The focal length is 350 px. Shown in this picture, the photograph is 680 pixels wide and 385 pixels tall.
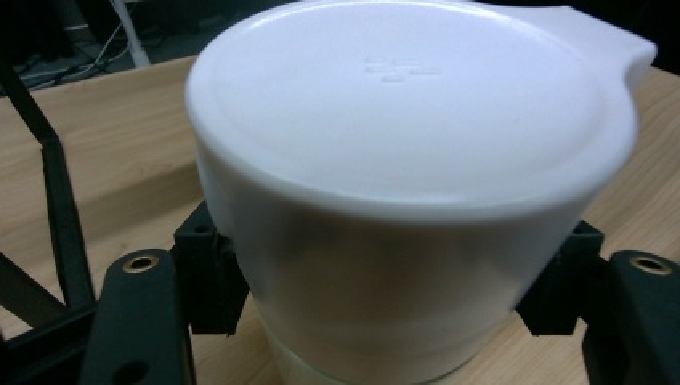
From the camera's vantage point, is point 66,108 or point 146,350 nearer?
point 146,350

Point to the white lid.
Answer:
[409,103]

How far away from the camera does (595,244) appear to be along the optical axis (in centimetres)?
7.5

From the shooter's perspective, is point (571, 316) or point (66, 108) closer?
point (571, 316)

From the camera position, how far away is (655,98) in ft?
1.184

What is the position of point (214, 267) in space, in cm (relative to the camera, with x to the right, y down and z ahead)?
(-2.8, 1.6, 7.7)

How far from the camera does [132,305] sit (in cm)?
6.2

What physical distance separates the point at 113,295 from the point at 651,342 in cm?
9.1

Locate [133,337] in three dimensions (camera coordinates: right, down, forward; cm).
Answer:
(-3.4, 2.4, 5.6)

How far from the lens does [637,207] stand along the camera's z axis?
25.1 centimetres

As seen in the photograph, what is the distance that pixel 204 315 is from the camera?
0.081 m

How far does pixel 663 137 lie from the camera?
313mm

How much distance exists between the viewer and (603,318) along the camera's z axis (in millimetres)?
72

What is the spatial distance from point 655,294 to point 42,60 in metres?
2.404

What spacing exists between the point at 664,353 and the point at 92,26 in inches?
92.61

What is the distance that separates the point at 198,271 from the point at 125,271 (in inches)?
0.55

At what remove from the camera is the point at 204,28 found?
1974 mm
